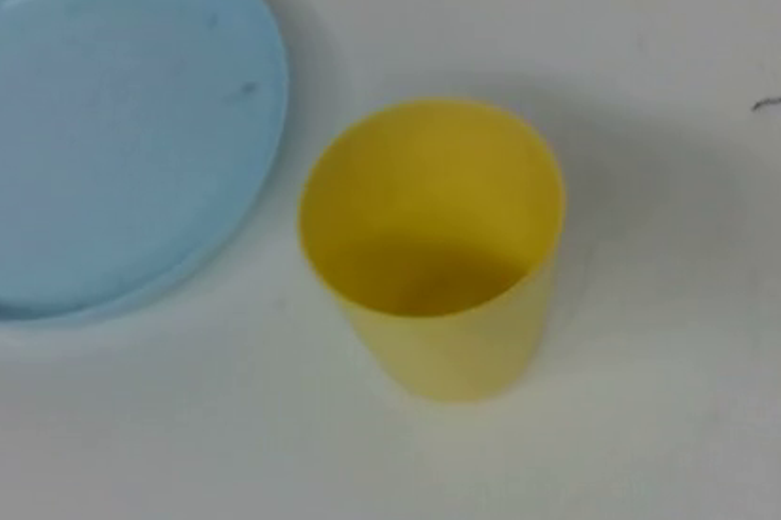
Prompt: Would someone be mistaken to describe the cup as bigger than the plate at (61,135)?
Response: yes

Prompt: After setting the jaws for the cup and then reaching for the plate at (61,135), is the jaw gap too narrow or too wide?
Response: too narrow

